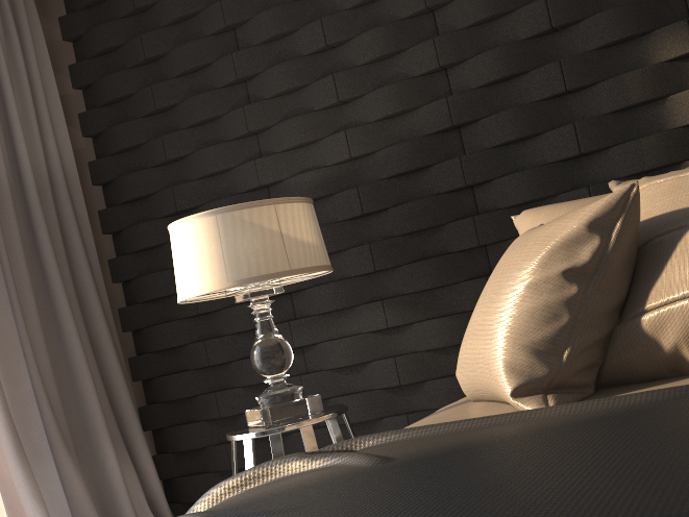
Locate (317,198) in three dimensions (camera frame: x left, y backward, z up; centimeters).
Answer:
(9, -327, 21)

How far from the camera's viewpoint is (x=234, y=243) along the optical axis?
2613mm

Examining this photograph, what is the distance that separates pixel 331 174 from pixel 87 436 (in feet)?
4.35

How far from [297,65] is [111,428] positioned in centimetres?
154

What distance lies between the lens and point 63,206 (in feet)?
12.4

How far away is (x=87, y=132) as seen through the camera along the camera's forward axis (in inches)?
151

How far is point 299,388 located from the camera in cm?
277

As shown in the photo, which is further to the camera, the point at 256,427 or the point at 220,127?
the point at 220,127

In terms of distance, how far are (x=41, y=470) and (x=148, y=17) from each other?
1.72m

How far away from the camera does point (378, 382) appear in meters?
3.18

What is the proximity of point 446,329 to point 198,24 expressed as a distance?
4.94ft

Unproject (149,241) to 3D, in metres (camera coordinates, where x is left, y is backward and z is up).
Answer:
(0.74, -3.68, 0.07)

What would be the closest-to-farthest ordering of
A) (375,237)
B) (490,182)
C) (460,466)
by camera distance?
1. (460,466)
2. (490,182)
3. (375,237)

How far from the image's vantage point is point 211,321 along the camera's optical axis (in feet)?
11.8

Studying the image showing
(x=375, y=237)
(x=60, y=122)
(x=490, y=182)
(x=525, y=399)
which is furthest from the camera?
(x=60, y=122)

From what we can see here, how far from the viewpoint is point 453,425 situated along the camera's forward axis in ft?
4.99

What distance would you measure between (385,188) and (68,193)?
1.39 m

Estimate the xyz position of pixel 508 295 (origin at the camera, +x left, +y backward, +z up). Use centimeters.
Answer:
(-31, -174, -7)

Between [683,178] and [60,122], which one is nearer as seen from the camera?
[683,178]

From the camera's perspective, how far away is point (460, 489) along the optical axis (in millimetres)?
1091

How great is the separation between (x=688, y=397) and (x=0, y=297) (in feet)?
8.74

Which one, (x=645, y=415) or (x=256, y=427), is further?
(x=256, y=427)

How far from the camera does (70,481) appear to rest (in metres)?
3.36
